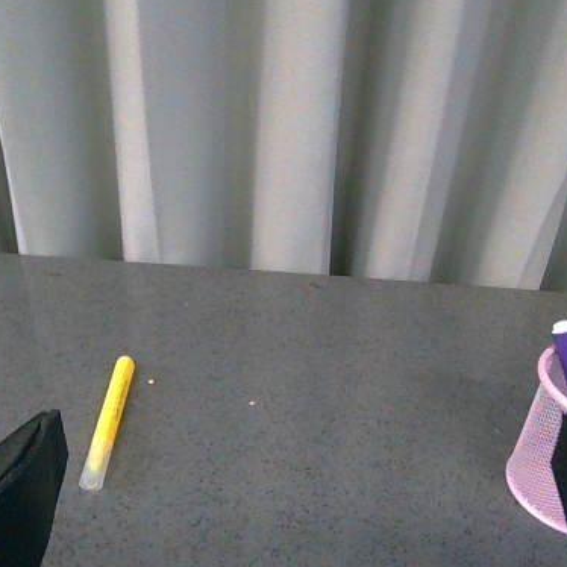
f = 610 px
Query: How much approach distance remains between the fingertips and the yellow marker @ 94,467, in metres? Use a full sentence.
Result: For the fingertips to be even with the yellow marker @ 94,467, the arm must advance 0.220 metres.
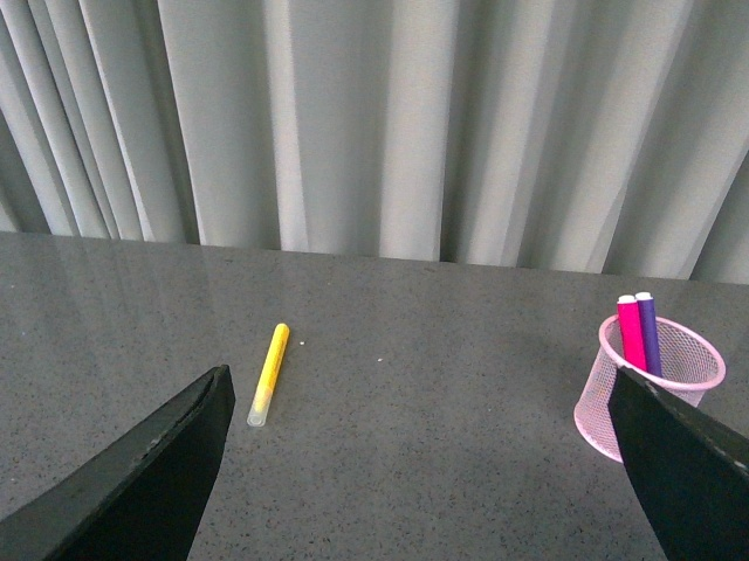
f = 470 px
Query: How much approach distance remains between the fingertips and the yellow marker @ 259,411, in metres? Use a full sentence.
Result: For the fingertips to be even with the yellow marker @ 259,411, the arm must advance 0.222 metres.
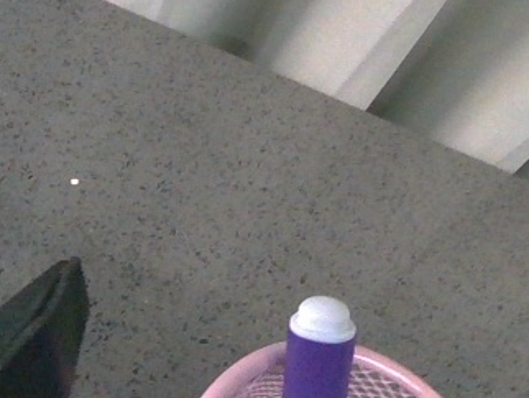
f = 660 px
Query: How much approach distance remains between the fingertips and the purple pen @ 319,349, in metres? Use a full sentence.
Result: For the fingertips to be even with the purple pen @ 319,349, the arm must advance 0.016 metres.
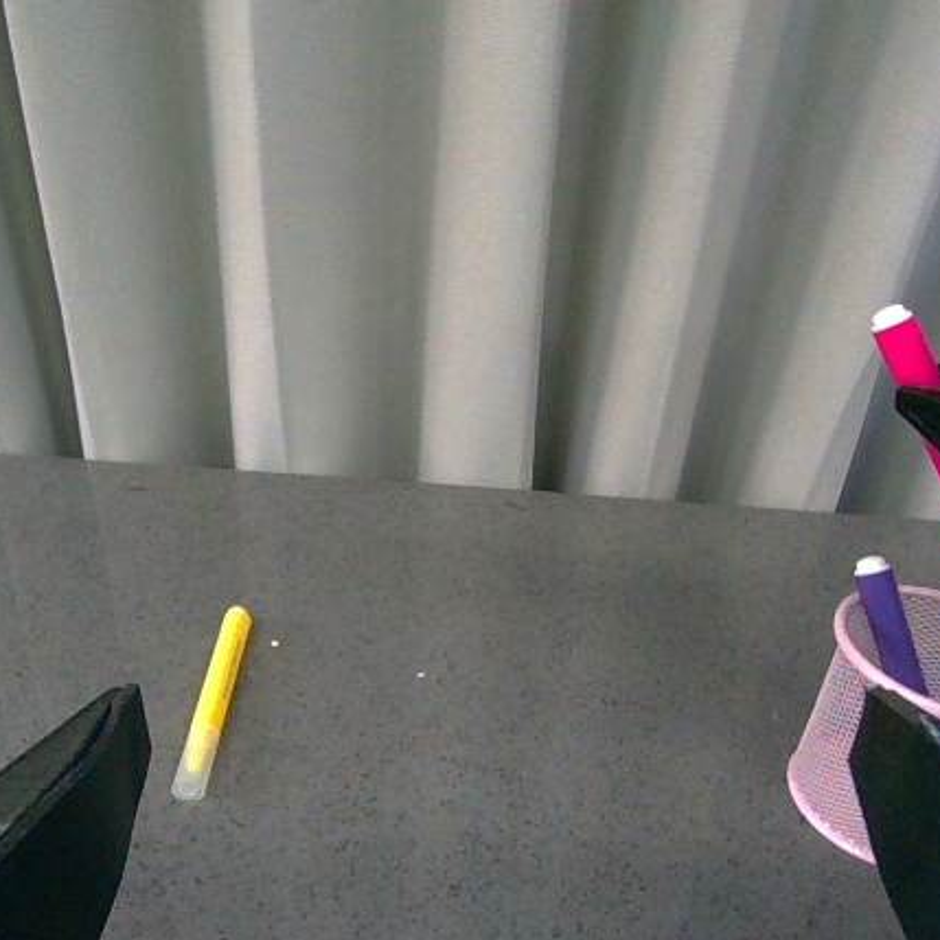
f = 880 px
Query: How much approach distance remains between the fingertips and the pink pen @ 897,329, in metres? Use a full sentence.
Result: For the fingertips to be even with the pink pen @ 897,329, the arm must advance 0.231 metres.
